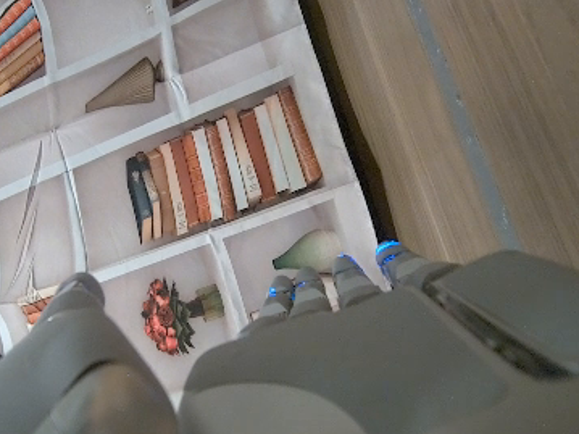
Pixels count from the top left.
Prompt: Need the farther of point (520, 150) and point (158, 318) from the camera. Answer in a sentence.
Response: Point (158, 318) is deeper.

Prompt: Find the distance between point (447, 112) and the camera. Tell me briefly.
Response: 277 mm or so.

Prompt: what is distance of point (371, 60) to the camera
Tell me briefly.
Response: Around 382 mm.

Prompt: Where along the depth axis is point (15, 37), counting from the camera? Answer in a sentence.
Response: It's about 528 mm away.

Prompt: Compute the depth of point (274, 86) in camera coordinates. Tell me briefly.
Response: Maybe 489 mm.

Prompt: What depth does the camera see point (358, 226) at? Tell me briefly.
Response: Roughly 451 mm.

Prompt: Can you estimate how far point (447, 112) is from point (358, 226)? Tell me briefly.
Response: Best guess: 192 mm.

